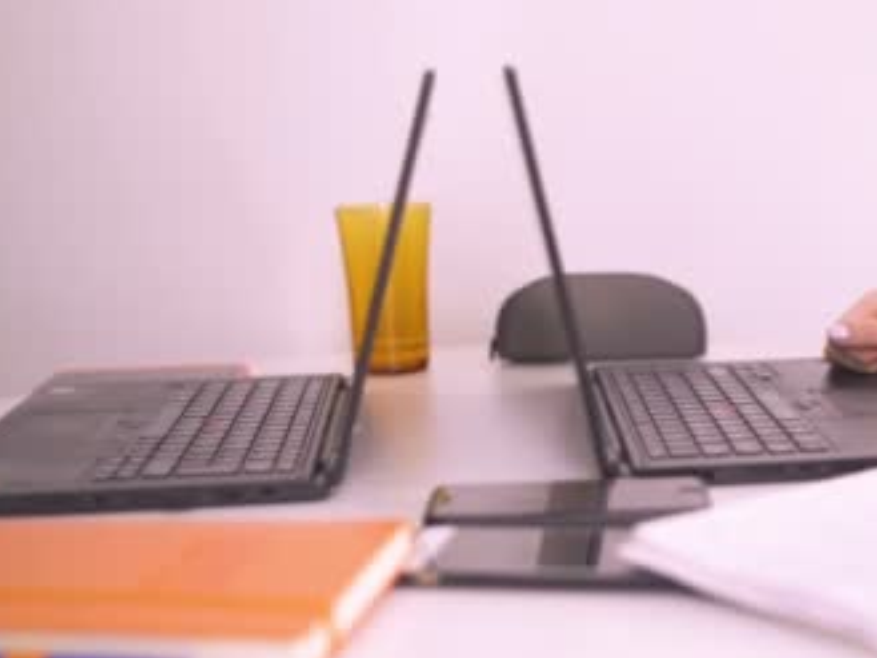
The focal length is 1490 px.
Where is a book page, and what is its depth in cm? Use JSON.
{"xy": [859, 547], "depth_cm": 67.9}
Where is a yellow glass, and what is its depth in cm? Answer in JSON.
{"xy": [401, 291], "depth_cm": 118.9}
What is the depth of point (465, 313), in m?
1.454
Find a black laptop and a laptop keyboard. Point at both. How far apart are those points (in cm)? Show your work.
Black laptop: pixel (174, 430), depth ~ 92.2 cm
Laptop keyboard: pixel (225, 430), depth ~ 91.9 cm
Gap across the image ~ 3.2 cm
Depth gap = 92.2 - 91.9 = 0.3 cm
Total distance = sqrt(gap across the image**2 + depth gap**2) = sqrt(3.2**2 + 0.3**2) = 3.2 cm
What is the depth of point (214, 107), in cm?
135.7
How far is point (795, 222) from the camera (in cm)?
151.1
